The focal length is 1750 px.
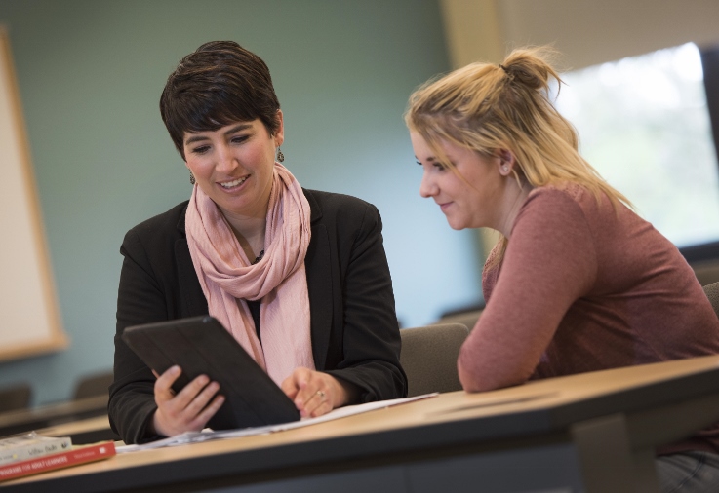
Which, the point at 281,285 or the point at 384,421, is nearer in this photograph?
the point at 384,421

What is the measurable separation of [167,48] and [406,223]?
1.84 meters

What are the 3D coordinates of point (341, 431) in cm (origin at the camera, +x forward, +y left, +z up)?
(242, 2, -26)

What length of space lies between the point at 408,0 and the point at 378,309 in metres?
7.27

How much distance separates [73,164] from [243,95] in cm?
687

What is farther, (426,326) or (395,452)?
(426,326)

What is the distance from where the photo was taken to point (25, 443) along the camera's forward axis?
3.05 m

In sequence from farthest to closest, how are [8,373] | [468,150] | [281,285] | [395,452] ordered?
[8,373], [281,285], [468,150], [395,452]

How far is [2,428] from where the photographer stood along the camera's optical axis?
7496mm

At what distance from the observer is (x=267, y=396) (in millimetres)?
3023

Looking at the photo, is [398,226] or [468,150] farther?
[398,226]

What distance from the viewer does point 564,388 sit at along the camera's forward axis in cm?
244

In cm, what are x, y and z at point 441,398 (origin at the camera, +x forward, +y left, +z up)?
(306, -14, -27)

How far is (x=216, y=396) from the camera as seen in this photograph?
3133 millimetres

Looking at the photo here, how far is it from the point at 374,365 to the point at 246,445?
1.37 m

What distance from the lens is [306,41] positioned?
10955 mm

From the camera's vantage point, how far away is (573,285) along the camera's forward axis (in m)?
2.84

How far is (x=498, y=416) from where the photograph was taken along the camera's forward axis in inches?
81.5

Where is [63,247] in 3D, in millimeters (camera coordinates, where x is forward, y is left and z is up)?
(10656, 1803, -9)

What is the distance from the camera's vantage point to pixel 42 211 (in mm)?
10700

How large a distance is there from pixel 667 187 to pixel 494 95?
261 inches

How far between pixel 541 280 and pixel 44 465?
35.7 inches

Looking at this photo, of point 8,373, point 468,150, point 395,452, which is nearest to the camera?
point 395,452
